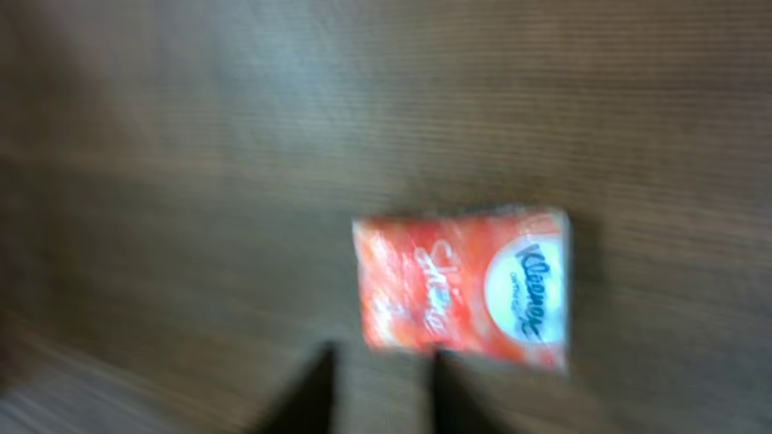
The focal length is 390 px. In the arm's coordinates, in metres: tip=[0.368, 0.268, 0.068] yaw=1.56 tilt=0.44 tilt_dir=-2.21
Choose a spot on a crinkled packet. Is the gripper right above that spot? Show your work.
Crinkled packet: pixel (465, 273)
Where the gripper would land: (431, 291)
Gap right in the picture ≈ 0.012 m
Gap up in the picture ≈ 0.008 m
Picture right, in the arm's axes = (cos(yaw), sin(yaw)) = (cos(1.56), sin(1.56)) = (0.011, 1.000)
Picture up, in the arm's axes = (-sin(yaw), cos(yaw)) = (-1.000, 0.011)
Move = gap right × picture right + gap up × picture up = 0.012 × (0.011, 1.000) + 0.008 × (-1.000, 0.011) = (-0.008, 0.012) m
Goal = tip + move = (0.368, 0.268) + (-0.008, 0.012) = (0.360, 0.280) m
Distance to move = √((-0.008)² + 0.012²) = 0.014 m
Lined up (within 0.02 m)? 0.014 < 0.02, so yes
